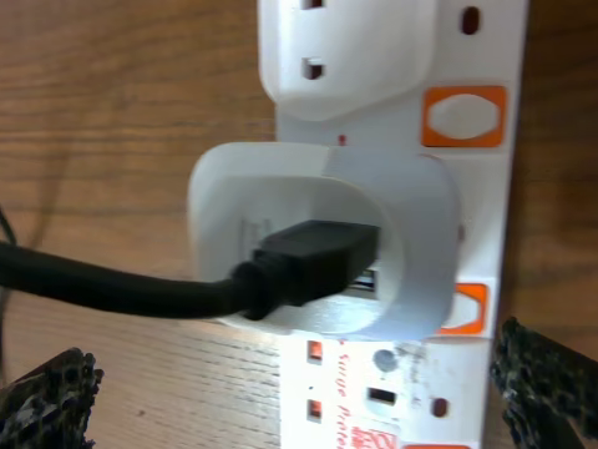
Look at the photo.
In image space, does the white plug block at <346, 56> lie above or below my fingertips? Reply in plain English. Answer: In the camera image, the white plug block at <346, 56> is above the fingertips.
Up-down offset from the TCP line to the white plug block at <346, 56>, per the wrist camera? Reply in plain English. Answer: 2.6 in up relative to the gripper axis.
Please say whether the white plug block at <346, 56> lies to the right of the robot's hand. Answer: Yep
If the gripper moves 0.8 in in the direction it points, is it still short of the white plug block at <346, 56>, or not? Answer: Yep
